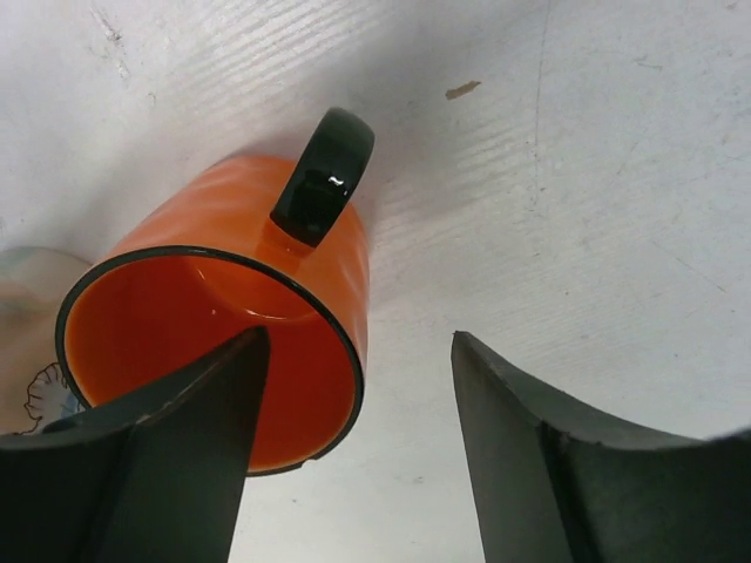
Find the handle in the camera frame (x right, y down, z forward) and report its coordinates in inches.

-0.4, -1.0, 4.3

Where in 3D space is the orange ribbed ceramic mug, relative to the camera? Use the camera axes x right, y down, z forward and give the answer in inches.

-1.1, -0.4, 4.6

